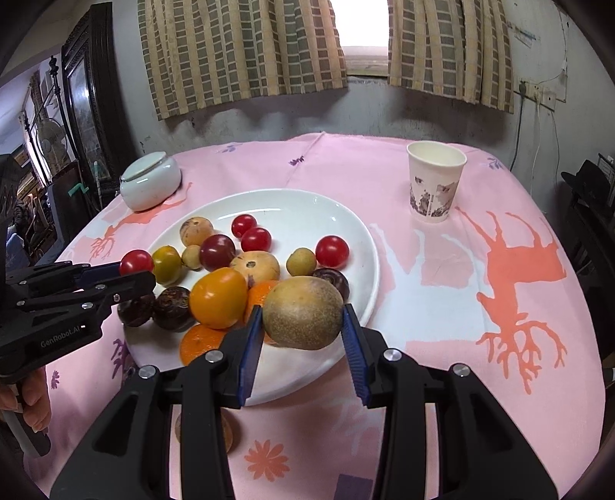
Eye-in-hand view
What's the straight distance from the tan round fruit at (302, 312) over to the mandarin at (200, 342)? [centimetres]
About 8.7cm.

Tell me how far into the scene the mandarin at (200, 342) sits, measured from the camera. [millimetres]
About 142mm.

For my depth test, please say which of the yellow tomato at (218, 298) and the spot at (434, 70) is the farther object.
The spot at (434, 70).

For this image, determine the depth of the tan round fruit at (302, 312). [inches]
About 4.1in.

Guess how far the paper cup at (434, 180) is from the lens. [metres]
About 0.215m.

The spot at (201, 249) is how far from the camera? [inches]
About 8.8in.

